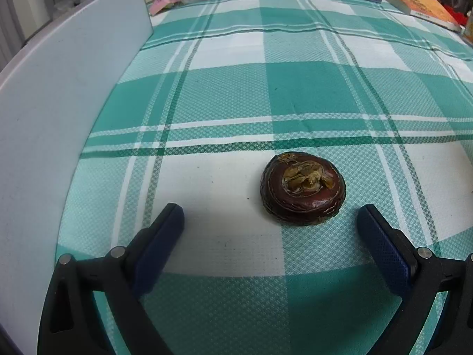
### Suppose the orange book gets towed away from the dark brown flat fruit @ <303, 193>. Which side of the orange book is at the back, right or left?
Left

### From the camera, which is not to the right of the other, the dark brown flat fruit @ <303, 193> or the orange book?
The dark brown flat fruit

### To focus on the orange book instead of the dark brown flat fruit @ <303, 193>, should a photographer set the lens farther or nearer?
Farther

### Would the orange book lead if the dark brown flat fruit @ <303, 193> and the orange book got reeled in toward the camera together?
No

